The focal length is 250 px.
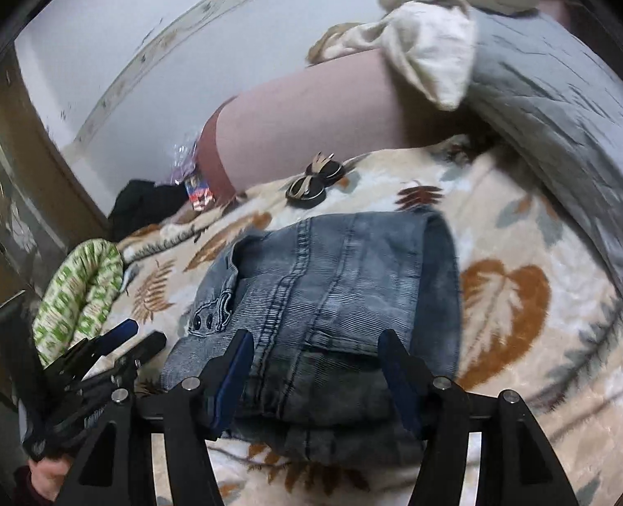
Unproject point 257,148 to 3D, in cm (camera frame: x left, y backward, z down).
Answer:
(11.2, -48.1, -21.6)

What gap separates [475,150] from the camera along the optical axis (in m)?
0.296

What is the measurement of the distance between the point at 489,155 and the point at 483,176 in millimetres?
52

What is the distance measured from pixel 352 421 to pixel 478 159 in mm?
355

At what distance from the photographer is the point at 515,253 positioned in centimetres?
18.6

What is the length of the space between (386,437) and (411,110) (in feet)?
1.507

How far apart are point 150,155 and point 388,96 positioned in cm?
91.6

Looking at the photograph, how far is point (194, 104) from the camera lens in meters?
0.679

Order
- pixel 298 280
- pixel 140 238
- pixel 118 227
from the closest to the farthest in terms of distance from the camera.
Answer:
pixel 298 280 → pixel 140 238 → pixel 118 227

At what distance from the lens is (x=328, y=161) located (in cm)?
39.2

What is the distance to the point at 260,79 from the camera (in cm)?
61.6

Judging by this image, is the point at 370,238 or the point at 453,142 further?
the point at 453,142

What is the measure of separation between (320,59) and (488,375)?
2.306 feet

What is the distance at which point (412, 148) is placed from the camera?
40.3 centimetres

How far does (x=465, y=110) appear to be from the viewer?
319 millimetres

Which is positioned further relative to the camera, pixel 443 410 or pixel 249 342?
pixel 249 342

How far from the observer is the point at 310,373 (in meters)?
0.124

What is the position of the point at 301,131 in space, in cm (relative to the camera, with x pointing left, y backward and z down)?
(1.9, -44.4, -23.4)

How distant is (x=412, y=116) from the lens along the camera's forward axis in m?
0.372

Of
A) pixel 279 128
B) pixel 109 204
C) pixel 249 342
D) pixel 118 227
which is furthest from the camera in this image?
pixel 109 204

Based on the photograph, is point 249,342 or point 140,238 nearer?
point 249,342

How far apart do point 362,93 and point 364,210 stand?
25.0cm

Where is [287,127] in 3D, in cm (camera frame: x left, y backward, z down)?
(4.8, -44.9, -24.7)
